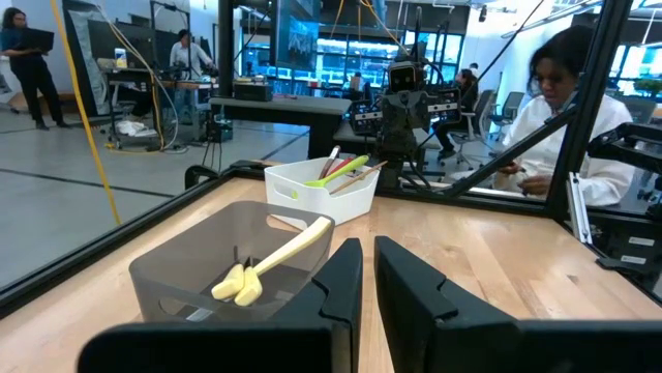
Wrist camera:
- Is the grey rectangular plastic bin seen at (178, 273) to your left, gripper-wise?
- Yep.
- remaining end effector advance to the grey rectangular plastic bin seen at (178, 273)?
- Approx. 192 millimeters.
